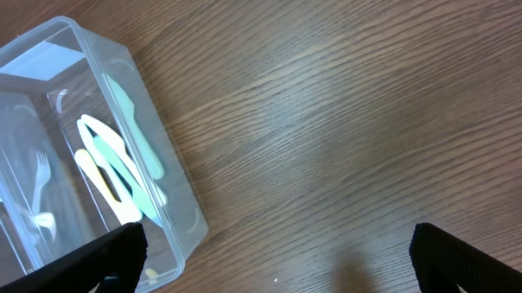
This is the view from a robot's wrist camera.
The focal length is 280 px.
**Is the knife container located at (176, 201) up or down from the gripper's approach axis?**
down

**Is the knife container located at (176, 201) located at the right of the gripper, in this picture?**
no

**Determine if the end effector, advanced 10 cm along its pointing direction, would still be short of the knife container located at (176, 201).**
yes

